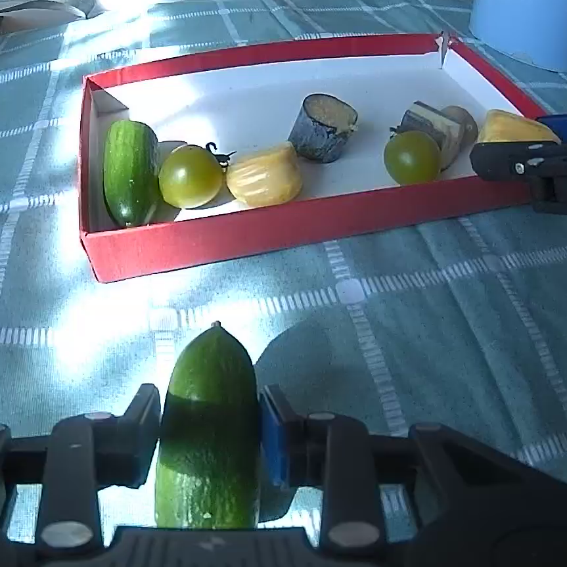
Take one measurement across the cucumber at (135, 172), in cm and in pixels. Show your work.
Actual size ~ 2.9 cm
Edge pixels: (103, 174), (157, 171)
Apparent size = sqrt((157 - 103)**2 + (174 - 171)**2) = 54 px
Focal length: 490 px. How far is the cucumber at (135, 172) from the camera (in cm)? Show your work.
Depth = focal length * actual size / apparent size = 490 * 2.9 / 54 = 26.3 cm
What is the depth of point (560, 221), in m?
0.255
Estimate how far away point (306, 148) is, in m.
0.288
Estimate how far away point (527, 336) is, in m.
0.204
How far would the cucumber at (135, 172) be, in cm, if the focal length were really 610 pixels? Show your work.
Depth = focal length * actual size / apparent size = 610 * 2.9 / 54 = 32.8 cm
